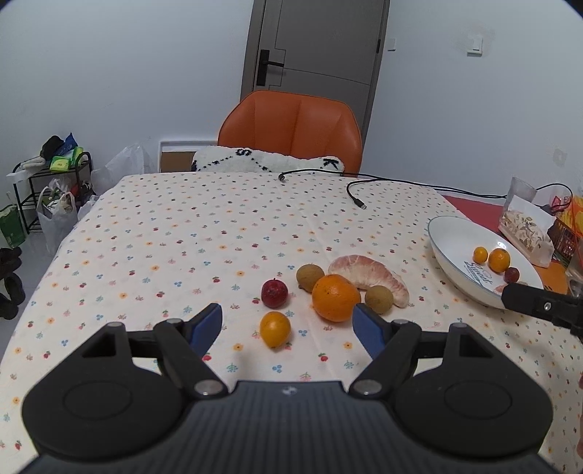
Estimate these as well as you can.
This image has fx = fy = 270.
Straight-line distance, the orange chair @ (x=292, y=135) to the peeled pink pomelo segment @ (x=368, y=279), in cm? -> 75 centimetres
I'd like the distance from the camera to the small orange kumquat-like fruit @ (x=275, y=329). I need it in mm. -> 195 millimetres
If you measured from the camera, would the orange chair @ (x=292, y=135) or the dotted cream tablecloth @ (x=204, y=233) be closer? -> the dotted cream tablecloth
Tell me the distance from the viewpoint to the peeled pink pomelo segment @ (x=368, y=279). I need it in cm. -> 27 centimetres
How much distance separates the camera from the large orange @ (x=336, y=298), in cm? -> 21 centimetres
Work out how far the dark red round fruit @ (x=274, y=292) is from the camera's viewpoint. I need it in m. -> 0.23 metres
